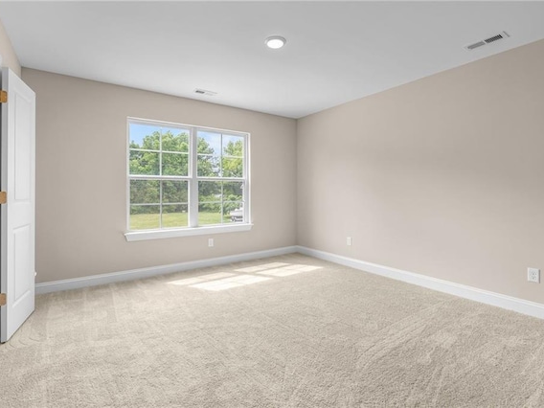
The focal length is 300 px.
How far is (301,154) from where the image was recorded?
5560 mm

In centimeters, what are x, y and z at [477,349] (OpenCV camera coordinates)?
(154, 109, 224)

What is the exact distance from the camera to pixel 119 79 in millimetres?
3660

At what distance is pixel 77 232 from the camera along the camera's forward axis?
3590 mm

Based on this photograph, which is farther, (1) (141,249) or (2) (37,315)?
(1) (141,249)

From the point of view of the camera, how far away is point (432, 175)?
11.9 ft

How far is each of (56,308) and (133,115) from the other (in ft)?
8.11

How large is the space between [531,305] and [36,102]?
219 inches

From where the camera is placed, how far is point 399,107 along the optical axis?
3927mm

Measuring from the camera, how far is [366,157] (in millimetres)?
4404

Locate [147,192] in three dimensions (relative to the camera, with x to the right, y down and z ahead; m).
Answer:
(-1.75, -0.17, 4.17)

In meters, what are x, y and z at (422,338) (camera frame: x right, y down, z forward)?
(1.21, 1.08, 2.39)

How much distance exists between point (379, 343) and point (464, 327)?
2.96 ft

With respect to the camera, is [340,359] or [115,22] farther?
[115,22]

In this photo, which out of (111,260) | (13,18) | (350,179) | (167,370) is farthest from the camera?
(350,179)

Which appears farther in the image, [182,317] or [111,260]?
[111,260]

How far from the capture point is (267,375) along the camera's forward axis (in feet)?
6.20

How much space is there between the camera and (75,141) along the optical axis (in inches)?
140

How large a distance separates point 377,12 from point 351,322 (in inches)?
102

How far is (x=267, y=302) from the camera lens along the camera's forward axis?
10.5 feet

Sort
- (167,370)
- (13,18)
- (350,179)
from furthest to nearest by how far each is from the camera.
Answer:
(350,179)
(13,18)
(167,370)

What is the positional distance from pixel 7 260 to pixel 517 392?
3.61m

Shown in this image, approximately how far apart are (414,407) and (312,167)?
4109mm
